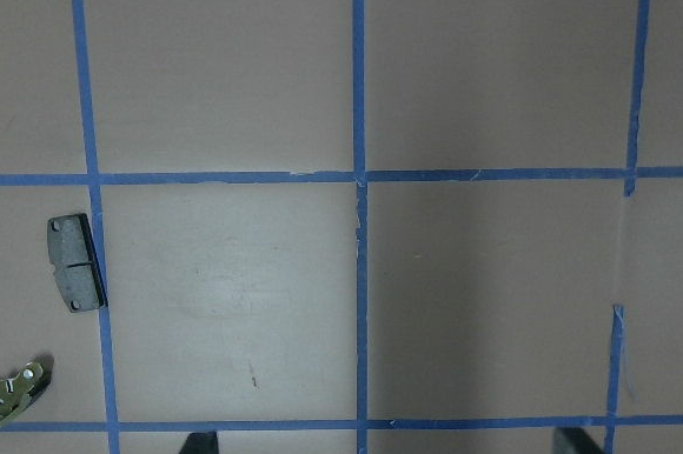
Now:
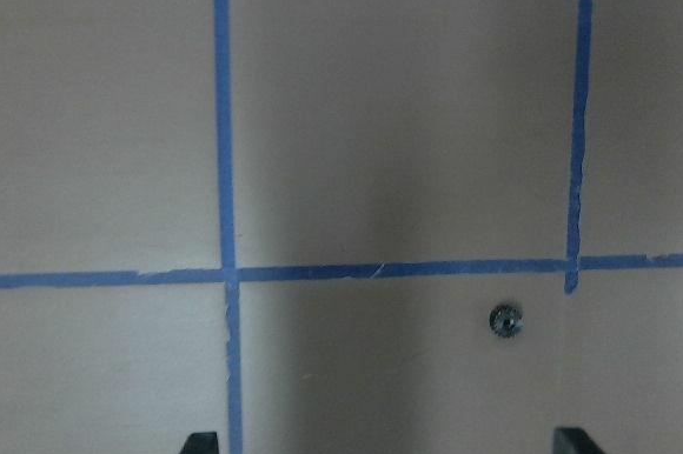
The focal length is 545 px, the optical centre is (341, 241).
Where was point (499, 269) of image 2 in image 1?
[572, 176]
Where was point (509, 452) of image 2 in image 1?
[574, 324]
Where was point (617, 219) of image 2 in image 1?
[667, 137]
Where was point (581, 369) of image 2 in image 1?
[634, 259]
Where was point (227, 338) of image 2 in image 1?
[358, 225]
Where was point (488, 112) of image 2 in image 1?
[567, 49]
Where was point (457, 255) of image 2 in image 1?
[539, 164]
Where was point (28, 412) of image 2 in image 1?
[204, 279]
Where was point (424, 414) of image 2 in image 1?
[508, 291]
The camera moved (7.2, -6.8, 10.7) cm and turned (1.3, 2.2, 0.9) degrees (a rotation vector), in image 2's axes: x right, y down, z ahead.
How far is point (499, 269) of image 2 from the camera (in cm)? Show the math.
Same point in image 1: (572, 176)
Lens distortion: small
Without the rotation = (572, 176) rotated by (-1.3, -2.2, -0.9) degrees = (546, 186)
Shift in y = 186 - 269 = -83 px
Pixels from centre = 186 - 241 = -55 px
Depth = (focal length * move down - pixels from centre * move ahead) / shift = (545 * (-6.8) - (-55) * 10.7) / (-83) = (-3706 - (-588.5)) / (-83) = -3117.5 / (-83) = 37.6 cm
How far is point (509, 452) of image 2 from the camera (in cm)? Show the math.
Same point in image 1: (574, 324)
Lens distortion: small
Without the rotation = (574, 324) rotated by (-1.3, -2.2, -0.9) degrees = (552, 332)
Shift in y = 332 - 452 = -120 px
Pixels from centre = 332 - 241 = 91 px
Depth = (focal length * move down - pixels from centre * move ahead) / shift = (545 * (-6.8) - 91 * 10.7) / (-120) = (-3706 - 973.7) / (-120) = -4679.7 / (-120) = 39.0 cm
